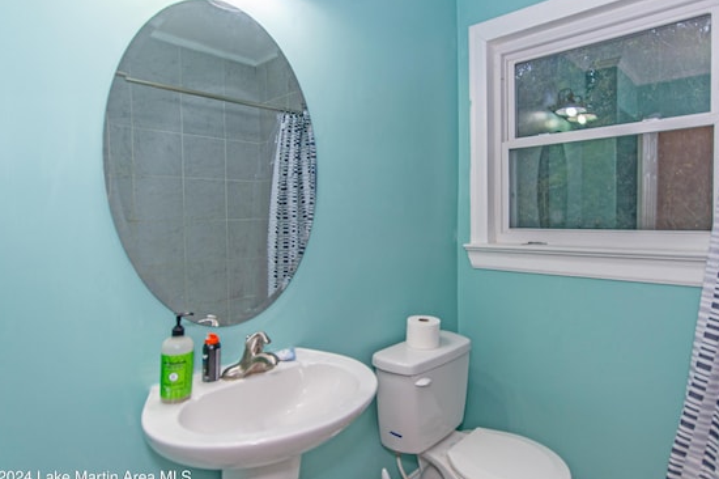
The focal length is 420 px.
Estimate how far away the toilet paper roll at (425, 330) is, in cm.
155.2
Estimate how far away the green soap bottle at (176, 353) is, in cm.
98.5
